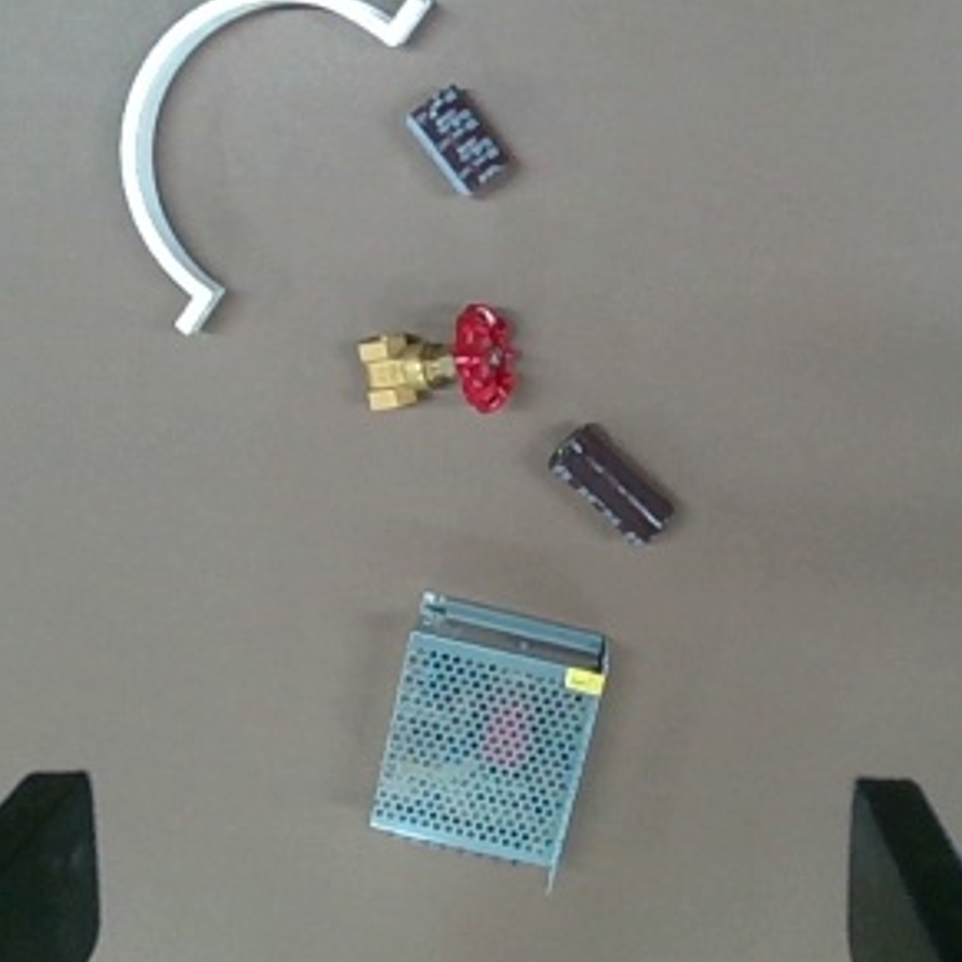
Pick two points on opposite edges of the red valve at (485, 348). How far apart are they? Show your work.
Real size ≈ 5.0 cm
Edges: (485, 305), (485, 411)
Size in the image = 411 − 305 = 106 px
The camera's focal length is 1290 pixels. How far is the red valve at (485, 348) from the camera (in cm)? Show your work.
Depth = focal length × real size / size in the image = 1290 × 5.0 / 106 = 60.8 cm
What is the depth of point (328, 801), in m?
0.692
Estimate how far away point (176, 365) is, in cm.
65.4
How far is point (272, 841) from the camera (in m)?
0.697
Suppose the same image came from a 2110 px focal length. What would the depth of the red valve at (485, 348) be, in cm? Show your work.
Depth = focal length × real size / size in the image = 2110 × 5.0 / 106 = 99.5 cm
